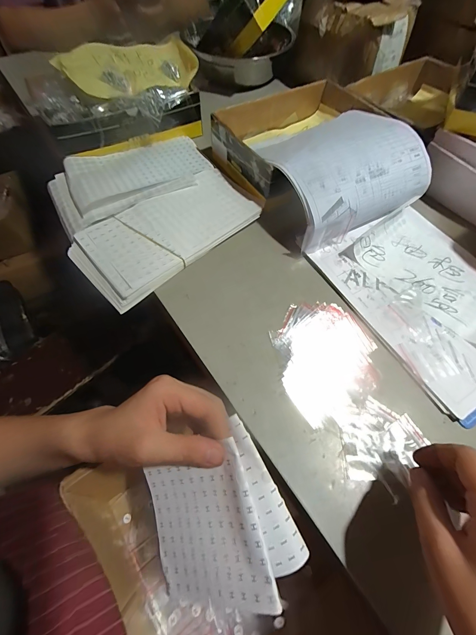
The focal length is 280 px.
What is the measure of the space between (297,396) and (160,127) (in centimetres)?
51.0

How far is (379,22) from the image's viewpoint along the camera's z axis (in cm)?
48.4

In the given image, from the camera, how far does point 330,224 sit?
0.373 meters

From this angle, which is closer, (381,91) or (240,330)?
(240,330)

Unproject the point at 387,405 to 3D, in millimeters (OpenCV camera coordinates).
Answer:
(159, 94, 304)

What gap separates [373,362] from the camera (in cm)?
32.6

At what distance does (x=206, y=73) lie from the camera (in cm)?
62.6

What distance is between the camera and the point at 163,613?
0.324m

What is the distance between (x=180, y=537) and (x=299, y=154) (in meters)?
0.478

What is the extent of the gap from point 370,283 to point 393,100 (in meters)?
0.502

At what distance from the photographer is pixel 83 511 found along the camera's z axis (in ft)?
1.032

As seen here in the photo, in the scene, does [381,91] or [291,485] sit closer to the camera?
[291,485]

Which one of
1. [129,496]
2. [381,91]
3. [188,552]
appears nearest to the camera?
[188,552]

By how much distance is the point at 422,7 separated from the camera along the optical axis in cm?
53.2

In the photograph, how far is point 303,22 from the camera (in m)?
0.576

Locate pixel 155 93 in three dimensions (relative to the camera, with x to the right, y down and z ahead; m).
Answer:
(-0.133, -0.364, 0.456)

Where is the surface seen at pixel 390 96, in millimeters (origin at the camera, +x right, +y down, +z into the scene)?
(323, -468, 598)

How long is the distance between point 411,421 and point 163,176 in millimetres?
476

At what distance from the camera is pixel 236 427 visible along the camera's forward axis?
25.4cm

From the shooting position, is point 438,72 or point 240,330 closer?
point 240,330

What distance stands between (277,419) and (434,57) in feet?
2.620

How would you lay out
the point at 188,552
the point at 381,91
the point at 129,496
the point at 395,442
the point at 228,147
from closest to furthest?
the point at 188,552 → the point at 395,442 → the point at 129,496 → the point at 228,147 → the point at 381,91

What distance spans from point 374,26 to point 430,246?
40.8 cm
